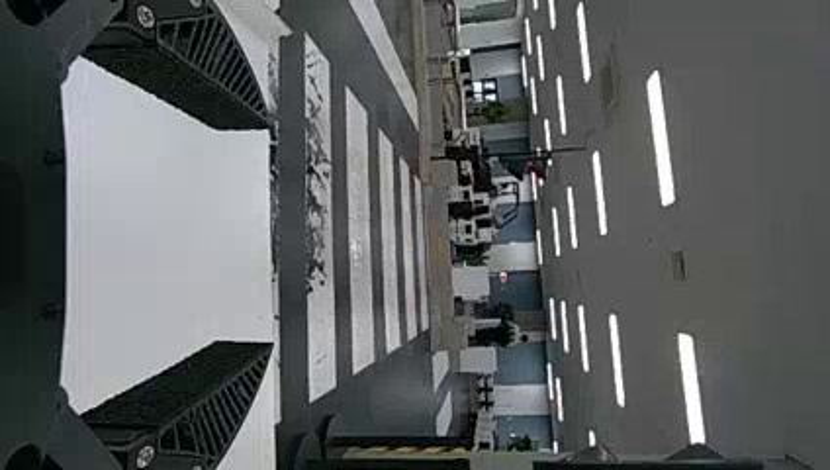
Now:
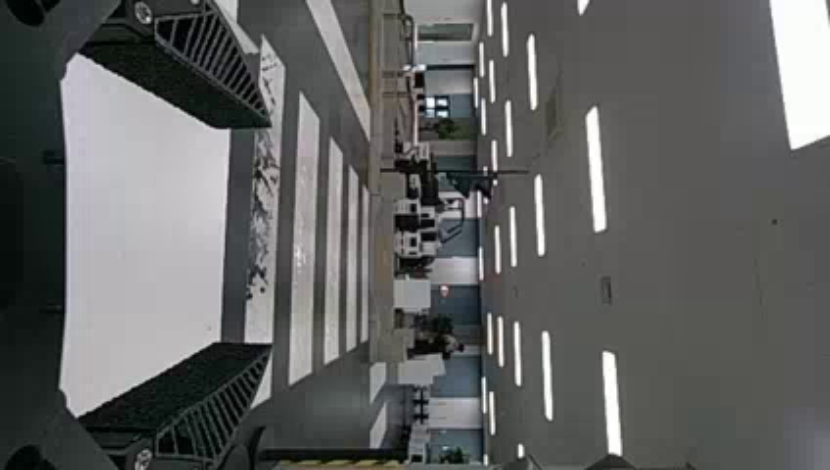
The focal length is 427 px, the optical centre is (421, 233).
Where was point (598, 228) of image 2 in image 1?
[666, 201]
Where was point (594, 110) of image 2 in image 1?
[655, 75]
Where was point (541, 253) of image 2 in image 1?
[603, 232]
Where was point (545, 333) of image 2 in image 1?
[612, 316]
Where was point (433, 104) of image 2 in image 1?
[480, 88]
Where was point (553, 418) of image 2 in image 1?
[625, 404]
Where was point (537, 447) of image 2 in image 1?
[609, 434]
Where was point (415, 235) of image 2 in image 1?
[470, 223]
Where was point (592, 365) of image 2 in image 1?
[666, 348]
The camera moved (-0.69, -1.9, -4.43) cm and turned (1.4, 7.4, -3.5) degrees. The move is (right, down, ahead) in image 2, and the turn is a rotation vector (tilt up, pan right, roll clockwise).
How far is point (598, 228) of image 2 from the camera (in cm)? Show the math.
Match in image 1: (666, 201)
Lens distortion: small
Without the rotation = (666, 201) rotated by (-1.4, -7.4, 3.5) degrees = (598, 226)
Parallax in y = 226 − 228 = -2 px, too small to triangulate
Estimated depth ≈ 427.6 cm
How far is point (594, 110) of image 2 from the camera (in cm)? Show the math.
Match in image 1: (655, 75)
Lens distortion: small
Without the rotation = (655, 75) rotated by (-1.4, -7.4, 3.5) degrees = (594, 108)
Parallax in y = 108 − 110 = -2 px, too small to triangulate
Estimated depth ≈ 436.3 cm
